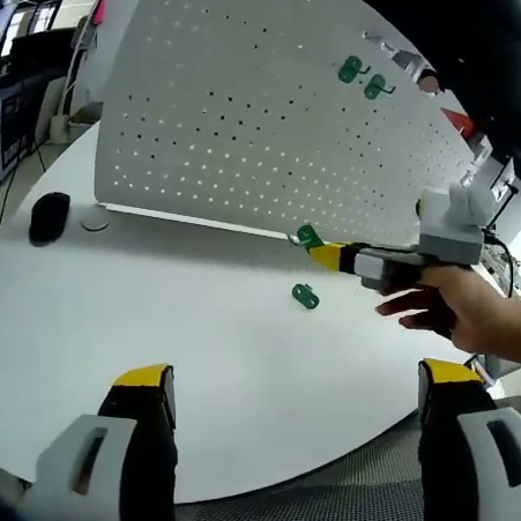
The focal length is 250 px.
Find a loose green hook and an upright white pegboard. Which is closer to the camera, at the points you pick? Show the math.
Loose green hook: at (306, 296), depth ≈ 35.4 cm
Upright white pegboard: at (258, 105), depth ≈ 27.7 cm
Compare the depths: 27.7 < 35.4
Closer to the camera: upright white pegboard
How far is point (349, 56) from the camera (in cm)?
24.9
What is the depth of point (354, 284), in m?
0.464
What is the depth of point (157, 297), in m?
0.254
